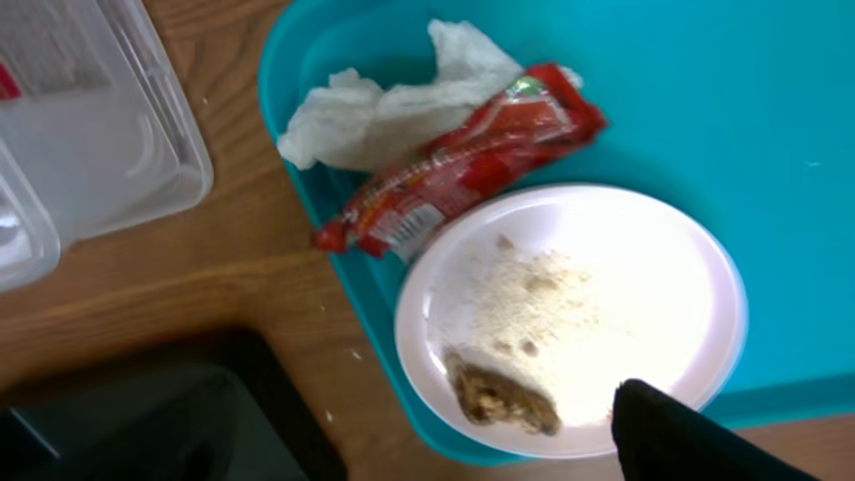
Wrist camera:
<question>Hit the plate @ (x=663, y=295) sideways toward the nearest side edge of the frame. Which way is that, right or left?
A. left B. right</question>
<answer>B</answer>
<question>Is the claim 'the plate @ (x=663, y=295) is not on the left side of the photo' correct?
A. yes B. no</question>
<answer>A</answer>
